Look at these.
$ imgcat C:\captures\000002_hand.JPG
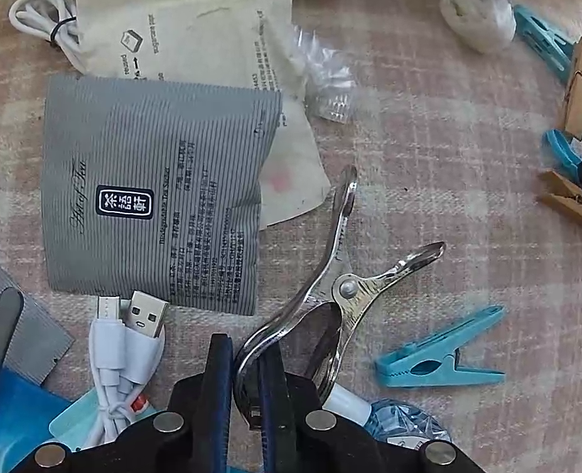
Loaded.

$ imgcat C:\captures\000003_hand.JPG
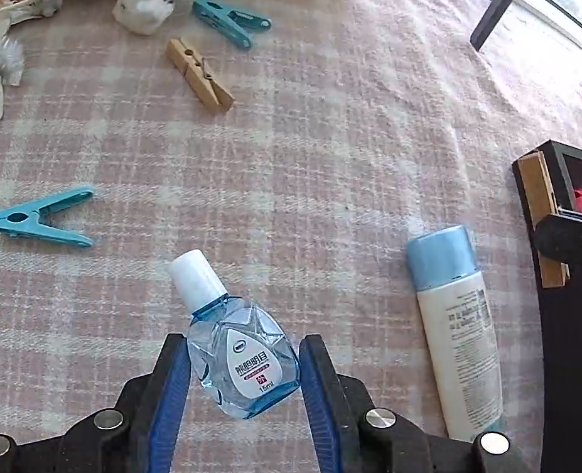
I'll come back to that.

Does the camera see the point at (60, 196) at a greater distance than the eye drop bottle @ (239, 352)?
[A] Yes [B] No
A

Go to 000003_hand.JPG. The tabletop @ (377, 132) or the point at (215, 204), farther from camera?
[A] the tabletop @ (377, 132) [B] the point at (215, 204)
A

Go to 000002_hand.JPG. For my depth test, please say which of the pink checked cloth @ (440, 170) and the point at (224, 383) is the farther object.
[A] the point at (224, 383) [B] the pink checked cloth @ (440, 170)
B

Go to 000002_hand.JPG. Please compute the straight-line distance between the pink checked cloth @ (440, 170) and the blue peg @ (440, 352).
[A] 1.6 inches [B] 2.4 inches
B

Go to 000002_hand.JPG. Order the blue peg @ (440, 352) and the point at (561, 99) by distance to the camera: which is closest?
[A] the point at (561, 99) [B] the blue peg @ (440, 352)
B

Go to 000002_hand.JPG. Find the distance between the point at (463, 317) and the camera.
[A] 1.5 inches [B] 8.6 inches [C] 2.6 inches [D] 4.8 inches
D

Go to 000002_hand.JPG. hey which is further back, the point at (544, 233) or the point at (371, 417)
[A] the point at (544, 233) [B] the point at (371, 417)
A

